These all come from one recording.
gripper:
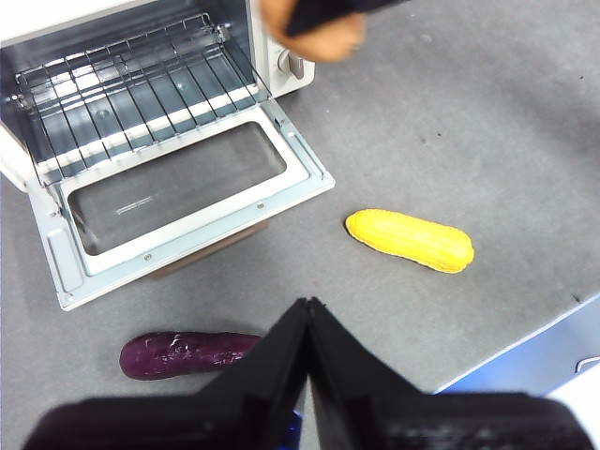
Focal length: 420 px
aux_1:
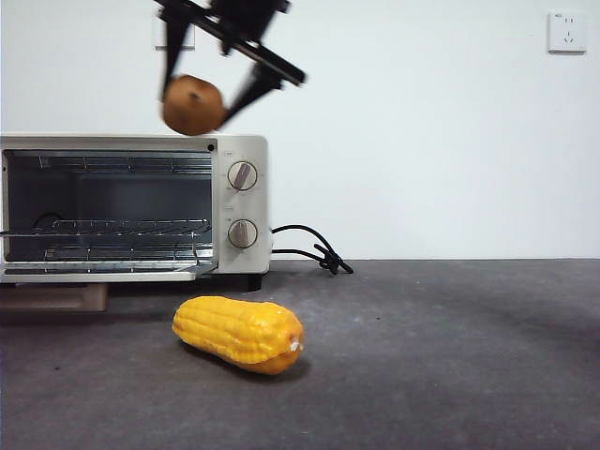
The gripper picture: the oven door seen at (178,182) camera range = 516 mm
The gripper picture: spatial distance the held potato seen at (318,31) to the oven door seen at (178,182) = 321 mm
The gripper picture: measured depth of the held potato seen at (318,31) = 246 mm
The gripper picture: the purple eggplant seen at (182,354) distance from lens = 381 mm
